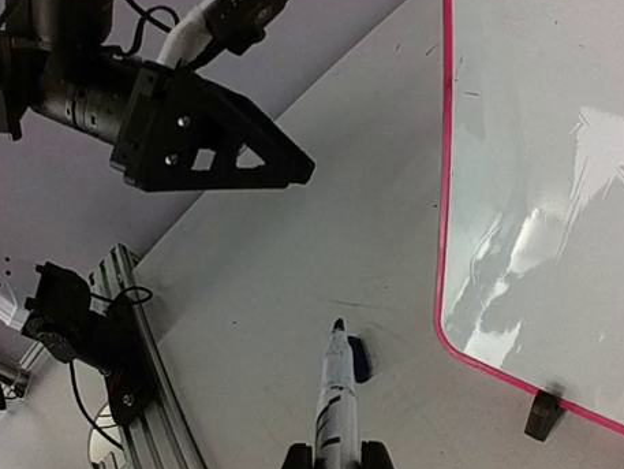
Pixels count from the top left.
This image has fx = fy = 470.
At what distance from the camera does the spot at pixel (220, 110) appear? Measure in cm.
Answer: 24 cm
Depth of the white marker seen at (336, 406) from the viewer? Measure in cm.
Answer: 11 cm
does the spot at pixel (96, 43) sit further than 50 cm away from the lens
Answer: no
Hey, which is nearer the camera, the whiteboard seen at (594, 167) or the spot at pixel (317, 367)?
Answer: the whiteboard seen at (594, 167)
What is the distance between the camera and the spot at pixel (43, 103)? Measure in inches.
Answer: 11 in
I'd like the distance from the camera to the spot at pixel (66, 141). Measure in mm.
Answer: 585 mm
